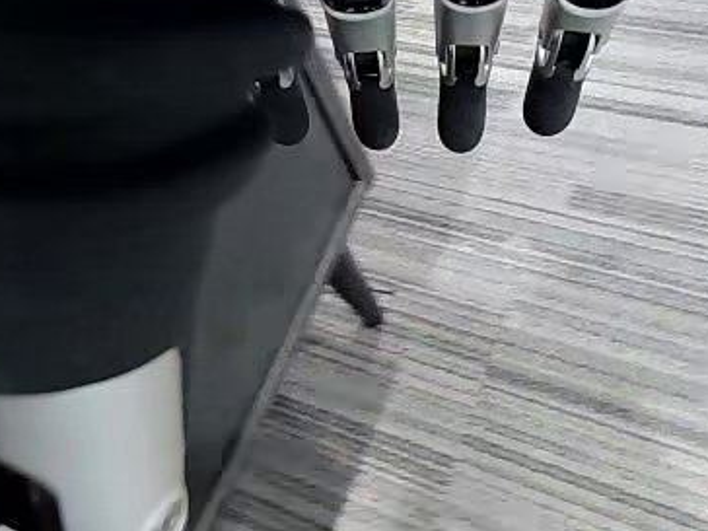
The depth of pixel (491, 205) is 65.5 cm.
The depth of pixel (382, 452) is 57.6 cm.
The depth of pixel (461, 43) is 16.6 cm.
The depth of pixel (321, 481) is 58.1 cm.
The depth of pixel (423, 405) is 58.3 cm.
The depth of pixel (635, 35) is 69.5 cm.
